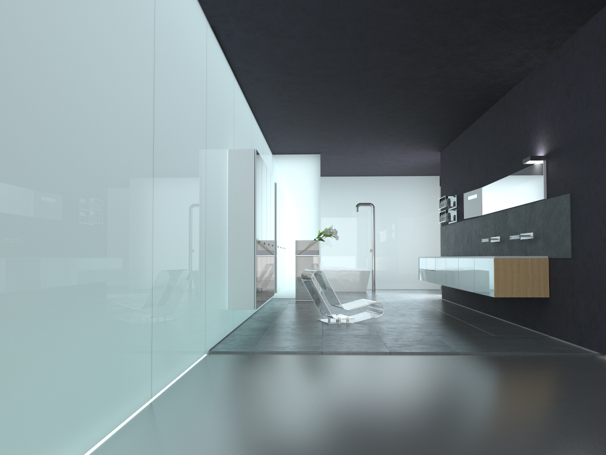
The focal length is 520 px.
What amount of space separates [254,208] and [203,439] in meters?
4.40

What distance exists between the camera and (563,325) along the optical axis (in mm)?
6706

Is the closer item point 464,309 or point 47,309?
point 47,309

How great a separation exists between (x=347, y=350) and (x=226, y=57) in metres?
4.20

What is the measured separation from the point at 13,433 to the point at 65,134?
1427 millimetres

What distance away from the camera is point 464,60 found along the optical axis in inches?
285

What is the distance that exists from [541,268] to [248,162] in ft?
13.9

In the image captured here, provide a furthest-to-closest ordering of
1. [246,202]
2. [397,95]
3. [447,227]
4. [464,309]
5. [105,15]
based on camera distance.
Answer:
[447,227] > [464,309] > [397,95] > [246,202] > [105,15]

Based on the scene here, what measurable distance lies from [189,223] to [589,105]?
185 inches

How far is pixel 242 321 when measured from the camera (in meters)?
8.63

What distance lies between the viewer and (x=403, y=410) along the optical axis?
373 cm

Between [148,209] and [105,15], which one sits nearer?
[105,15]

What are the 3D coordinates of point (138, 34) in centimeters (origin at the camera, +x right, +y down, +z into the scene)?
(-117, -146, 373)

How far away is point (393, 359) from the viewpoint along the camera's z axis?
5590 millimetres

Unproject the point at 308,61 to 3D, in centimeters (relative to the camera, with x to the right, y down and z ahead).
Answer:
(7, -246, 727)

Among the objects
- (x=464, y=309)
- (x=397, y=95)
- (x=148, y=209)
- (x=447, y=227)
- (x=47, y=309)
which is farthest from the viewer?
(x=447, y=227)

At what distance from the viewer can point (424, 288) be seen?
56.8 feet

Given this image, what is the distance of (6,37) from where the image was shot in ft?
7.12

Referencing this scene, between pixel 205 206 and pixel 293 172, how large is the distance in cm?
806

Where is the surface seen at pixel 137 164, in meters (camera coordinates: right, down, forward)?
(-1.17, -0.52, 3.71)

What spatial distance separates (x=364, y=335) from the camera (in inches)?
283

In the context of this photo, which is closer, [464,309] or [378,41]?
[378,41]

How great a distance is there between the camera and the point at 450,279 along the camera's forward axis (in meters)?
9.53
